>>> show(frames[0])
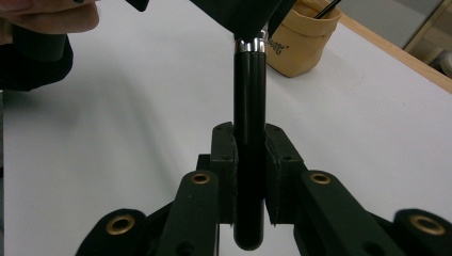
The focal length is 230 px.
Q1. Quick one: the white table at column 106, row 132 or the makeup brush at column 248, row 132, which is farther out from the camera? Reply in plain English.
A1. The white table.

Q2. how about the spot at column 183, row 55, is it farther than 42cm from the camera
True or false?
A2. false

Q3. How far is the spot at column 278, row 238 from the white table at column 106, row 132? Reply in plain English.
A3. Straight line: 17.0cm.

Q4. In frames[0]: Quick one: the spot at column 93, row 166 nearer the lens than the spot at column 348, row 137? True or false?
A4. true

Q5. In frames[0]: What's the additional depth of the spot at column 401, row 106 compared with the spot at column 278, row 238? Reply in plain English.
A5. 12.1cm more distance.

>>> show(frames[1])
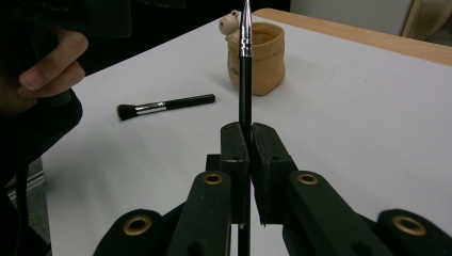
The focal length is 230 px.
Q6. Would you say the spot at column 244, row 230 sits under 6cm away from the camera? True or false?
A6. false

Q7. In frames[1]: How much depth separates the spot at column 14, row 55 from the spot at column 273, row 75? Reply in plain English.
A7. I'd say 12.4cm.

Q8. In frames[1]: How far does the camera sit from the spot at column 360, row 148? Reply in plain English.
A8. Approximately 24.0cm.

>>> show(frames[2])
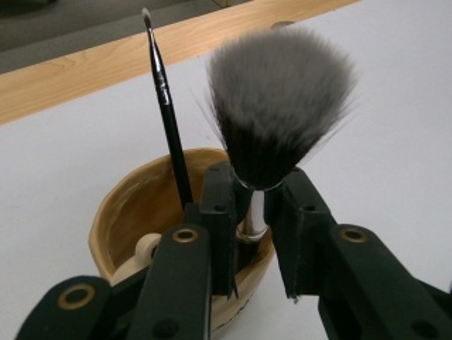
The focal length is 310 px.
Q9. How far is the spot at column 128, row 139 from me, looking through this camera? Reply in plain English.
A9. Maybe 24.2cm.

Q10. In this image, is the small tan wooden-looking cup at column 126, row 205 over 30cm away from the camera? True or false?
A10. false

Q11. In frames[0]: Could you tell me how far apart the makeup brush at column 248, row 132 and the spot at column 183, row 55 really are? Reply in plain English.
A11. Roughly 24.7cm.

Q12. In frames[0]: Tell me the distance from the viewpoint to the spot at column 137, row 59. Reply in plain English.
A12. 28.0cm or so.

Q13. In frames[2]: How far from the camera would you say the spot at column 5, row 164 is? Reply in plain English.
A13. Somewhere near 22.0cm.

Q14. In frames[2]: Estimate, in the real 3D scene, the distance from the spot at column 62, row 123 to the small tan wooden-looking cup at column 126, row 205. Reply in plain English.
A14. Around 15.4cm.

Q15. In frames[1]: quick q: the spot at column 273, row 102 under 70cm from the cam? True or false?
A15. true

